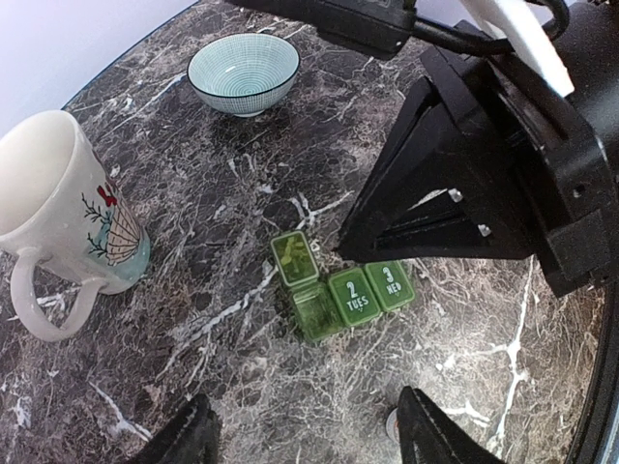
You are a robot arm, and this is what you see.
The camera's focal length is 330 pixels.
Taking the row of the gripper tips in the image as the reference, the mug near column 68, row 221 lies above it.
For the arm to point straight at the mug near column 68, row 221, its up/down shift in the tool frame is 0.031 m up.
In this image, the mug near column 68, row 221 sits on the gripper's left.
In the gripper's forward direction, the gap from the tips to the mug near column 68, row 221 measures 0.078 m.
